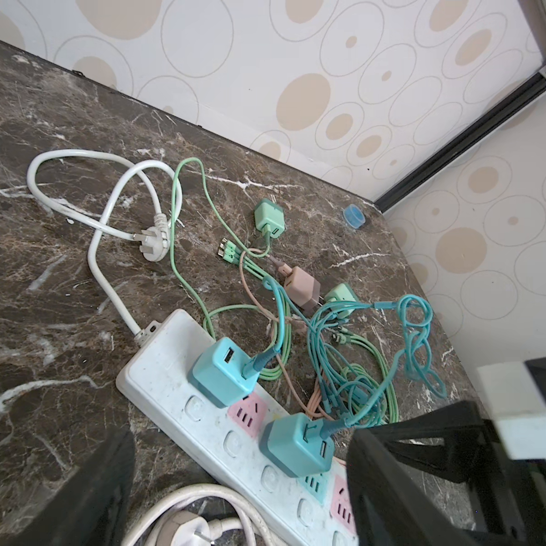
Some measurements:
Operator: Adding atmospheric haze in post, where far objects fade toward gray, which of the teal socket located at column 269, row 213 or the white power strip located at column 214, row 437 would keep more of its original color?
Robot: the white power strip
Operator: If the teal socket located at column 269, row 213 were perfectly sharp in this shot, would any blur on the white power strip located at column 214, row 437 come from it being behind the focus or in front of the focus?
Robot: in front of the focus
